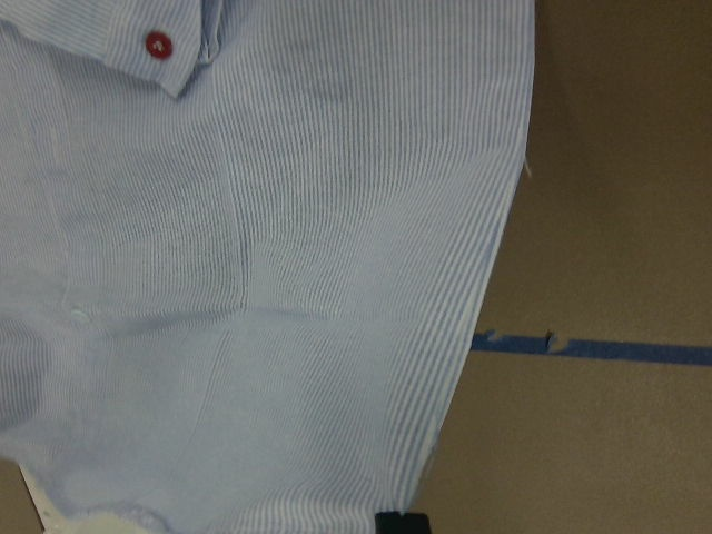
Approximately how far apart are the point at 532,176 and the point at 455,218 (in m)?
0.061

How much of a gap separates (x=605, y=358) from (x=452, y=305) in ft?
0.409

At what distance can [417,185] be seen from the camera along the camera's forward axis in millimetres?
224

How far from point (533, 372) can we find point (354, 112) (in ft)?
0.522

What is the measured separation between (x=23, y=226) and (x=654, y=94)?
1.156 feet

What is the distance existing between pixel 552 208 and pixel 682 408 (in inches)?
4.71

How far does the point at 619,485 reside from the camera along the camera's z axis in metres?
0.274

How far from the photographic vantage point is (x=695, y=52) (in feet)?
0.658

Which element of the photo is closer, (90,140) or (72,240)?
(90,140)

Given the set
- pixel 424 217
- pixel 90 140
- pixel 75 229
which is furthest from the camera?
pixel 75 229

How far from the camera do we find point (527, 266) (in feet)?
0.817

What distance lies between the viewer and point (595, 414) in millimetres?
265

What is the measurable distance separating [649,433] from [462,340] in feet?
0.519

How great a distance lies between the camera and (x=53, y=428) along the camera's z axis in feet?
1.048

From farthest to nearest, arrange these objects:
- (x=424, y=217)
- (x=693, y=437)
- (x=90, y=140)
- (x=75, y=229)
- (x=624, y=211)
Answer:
(x=75, y=229), (x=90, y=140), (x=693, y=437), (x=624, y=211), (x=424, y=217)

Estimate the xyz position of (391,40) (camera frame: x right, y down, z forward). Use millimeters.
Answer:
(14, -96, 220)

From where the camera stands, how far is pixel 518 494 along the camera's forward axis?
295mm

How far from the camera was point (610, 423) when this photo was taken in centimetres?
26.4

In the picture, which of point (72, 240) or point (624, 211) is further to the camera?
point (72, 240)

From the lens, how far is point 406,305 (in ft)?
0.599

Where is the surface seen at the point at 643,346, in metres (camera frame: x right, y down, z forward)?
(0.137, 0.039, 0.246)

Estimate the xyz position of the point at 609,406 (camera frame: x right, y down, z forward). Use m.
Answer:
(0.128, 0.072, 0.261)

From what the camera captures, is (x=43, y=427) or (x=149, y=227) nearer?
(x=149, y=227)
